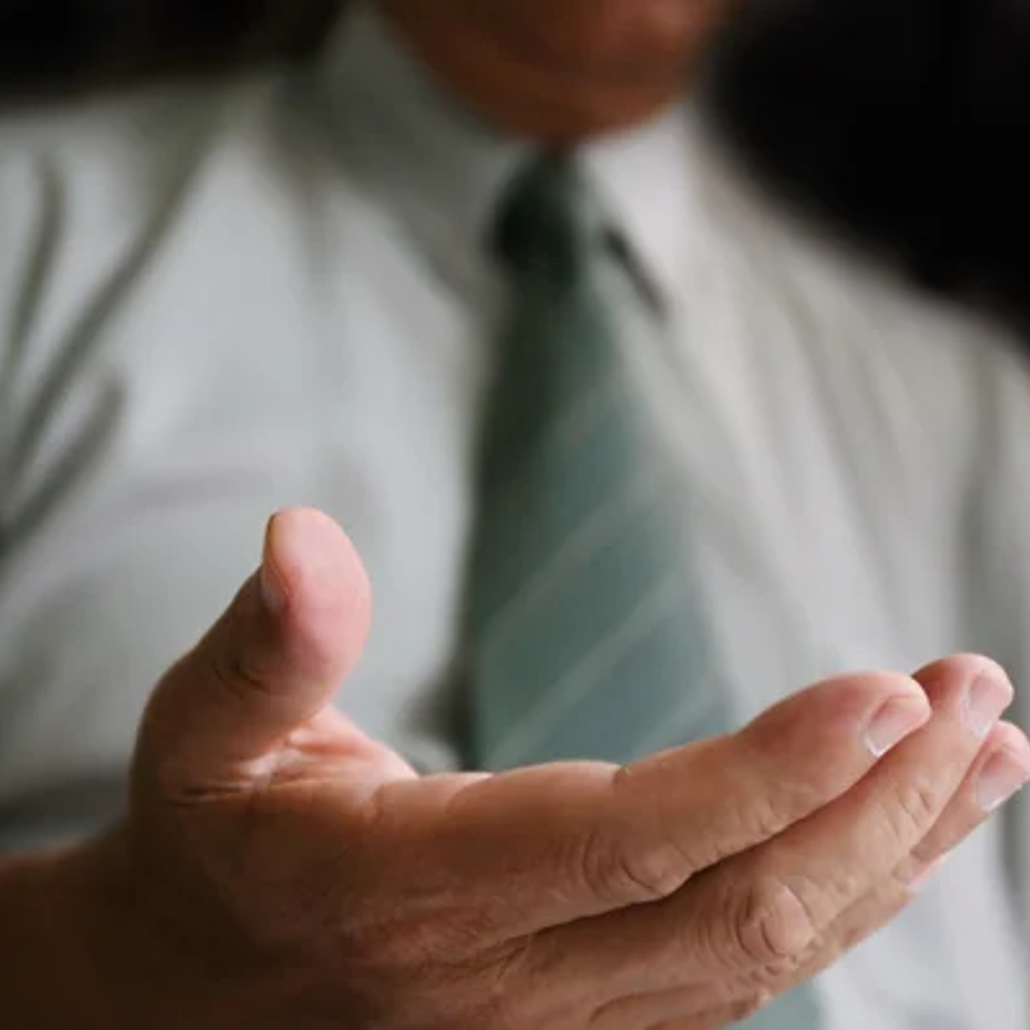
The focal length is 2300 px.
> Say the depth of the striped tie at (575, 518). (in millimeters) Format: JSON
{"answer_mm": 921}
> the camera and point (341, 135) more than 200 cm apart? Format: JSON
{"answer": false}
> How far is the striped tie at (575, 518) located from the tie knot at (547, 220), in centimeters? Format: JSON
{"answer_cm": 18.4}
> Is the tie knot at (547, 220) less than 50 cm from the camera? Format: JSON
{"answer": false}
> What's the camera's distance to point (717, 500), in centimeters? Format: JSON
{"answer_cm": 100.7}
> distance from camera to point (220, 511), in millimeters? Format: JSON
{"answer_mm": 955}
